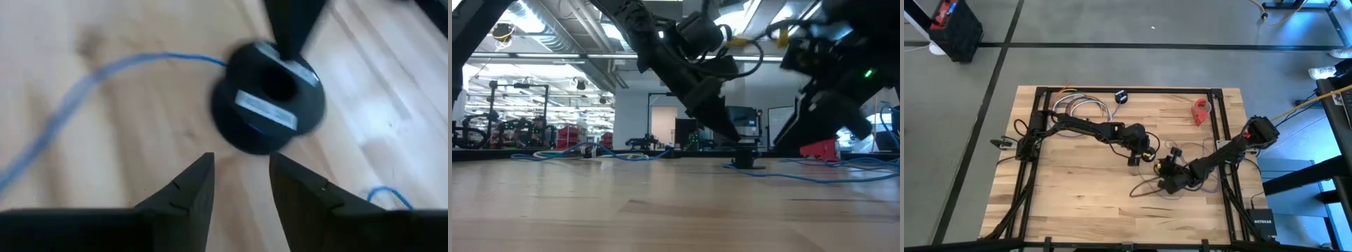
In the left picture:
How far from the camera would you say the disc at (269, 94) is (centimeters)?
about 12.1 cm
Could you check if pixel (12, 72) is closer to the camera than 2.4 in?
no
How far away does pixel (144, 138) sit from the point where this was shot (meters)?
about 0.129 m
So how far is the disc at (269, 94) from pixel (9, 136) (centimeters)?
about 13.5 cm
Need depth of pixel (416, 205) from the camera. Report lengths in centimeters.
about 16.9 cm
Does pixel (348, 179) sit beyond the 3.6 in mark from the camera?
yes
